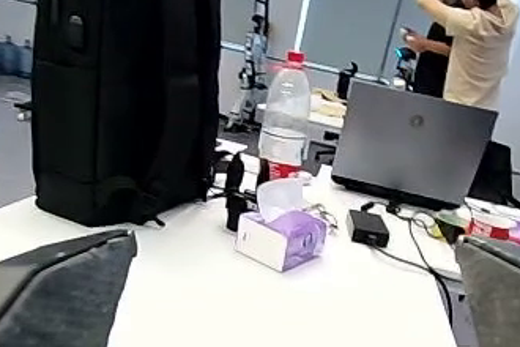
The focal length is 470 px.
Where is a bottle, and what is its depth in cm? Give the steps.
Location: (287, 104)
Edges: (265, 113), (307, 117)
Apparent size = √((307 - 265)² + (117 - 113)²) = 42 px
Real size ≈ 7.3 cm
Distance = focal length × real size / apparent size = 470 × 7.3 / 42 = 81.7 cm
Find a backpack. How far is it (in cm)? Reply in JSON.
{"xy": [126, 26], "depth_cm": 60.8}
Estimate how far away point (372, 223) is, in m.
0.922
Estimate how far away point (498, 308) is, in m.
0.078
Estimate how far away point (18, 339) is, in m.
0.062
